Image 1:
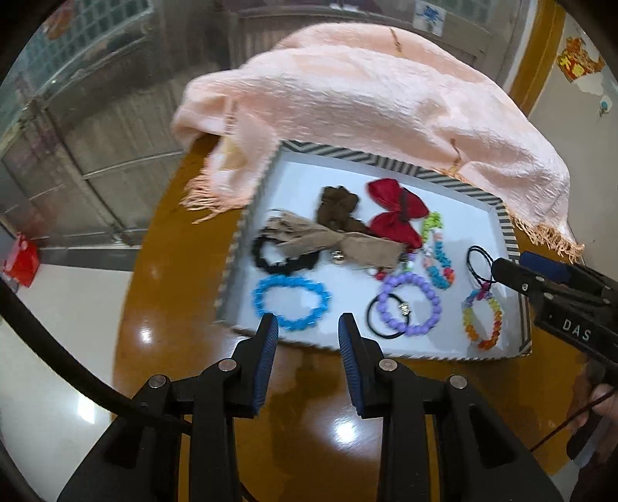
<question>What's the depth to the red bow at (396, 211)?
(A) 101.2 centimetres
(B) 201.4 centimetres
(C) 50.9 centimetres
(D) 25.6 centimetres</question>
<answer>(D) 25.6 centimetres</answer>
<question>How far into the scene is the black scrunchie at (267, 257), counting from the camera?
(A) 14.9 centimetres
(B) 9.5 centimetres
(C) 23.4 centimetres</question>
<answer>(C) 23.4 centimetres</answer>
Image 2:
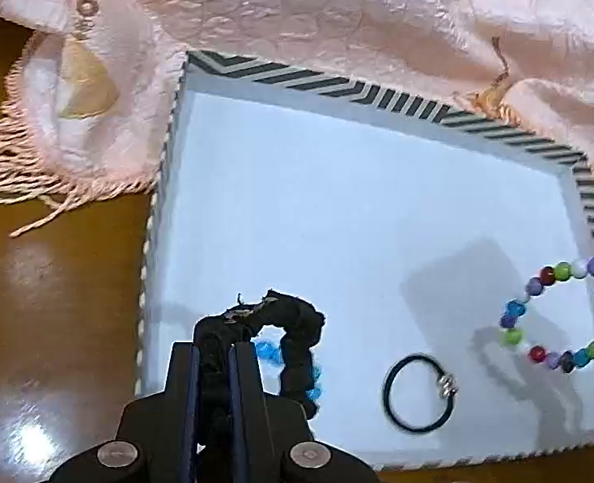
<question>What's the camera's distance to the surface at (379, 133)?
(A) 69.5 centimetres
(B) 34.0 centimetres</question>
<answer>(B) 34.0 centimetres</answer>
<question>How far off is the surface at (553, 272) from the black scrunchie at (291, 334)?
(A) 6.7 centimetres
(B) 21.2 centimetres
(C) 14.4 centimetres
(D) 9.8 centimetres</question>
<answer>(C) 14.4 centimetres</answer>
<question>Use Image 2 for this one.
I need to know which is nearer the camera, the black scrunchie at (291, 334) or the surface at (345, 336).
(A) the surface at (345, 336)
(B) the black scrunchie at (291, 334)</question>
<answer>(B) the black scrunchie at (291, 334)</answer>
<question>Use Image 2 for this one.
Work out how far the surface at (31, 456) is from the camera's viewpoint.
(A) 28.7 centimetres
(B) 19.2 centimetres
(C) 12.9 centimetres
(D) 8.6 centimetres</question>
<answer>(B) 19.2 centimetres</answer>
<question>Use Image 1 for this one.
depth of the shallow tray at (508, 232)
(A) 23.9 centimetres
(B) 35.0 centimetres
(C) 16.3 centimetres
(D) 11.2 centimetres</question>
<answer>(A) 23.9 centimetres</answer>
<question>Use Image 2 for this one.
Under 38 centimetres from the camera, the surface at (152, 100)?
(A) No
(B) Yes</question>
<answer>(B) Yes</answer>
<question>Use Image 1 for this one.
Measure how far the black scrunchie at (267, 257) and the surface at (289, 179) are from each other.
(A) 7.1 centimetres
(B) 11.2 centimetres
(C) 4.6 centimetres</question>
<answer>(B) 11.2 centimetres</answer>
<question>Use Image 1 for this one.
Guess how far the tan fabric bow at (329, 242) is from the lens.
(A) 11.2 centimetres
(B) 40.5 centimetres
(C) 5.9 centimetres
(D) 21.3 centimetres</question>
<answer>(D) 21.3 centimetres</answer>
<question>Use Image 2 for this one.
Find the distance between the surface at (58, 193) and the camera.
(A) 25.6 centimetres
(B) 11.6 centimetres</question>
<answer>(A) 25.6 centimetres</answer>
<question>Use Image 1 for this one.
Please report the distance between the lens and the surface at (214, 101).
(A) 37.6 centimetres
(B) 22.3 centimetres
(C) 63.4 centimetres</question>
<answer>(B) 22.3 centimetres</answer>
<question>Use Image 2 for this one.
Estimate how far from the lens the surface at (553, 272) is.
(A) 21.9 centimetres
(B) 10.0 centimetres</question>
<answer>(A) 21.9 centimetres</answer>
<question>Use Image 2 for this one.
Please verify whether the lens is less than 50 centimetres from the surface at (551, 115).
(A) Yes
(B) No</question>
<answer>(A) Yes</answer>
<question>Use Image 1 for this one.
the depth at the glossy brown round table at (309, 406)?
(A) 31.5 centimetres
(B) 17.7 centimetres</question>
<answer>(B) 17.7 centimetres</answer>
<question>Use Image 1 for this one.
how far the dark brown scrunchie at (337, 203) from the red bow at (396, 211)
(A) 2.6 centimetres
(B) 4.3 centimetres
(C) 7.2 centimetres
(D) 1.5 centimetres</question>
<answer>(C) 7.2 centimetres</answer>
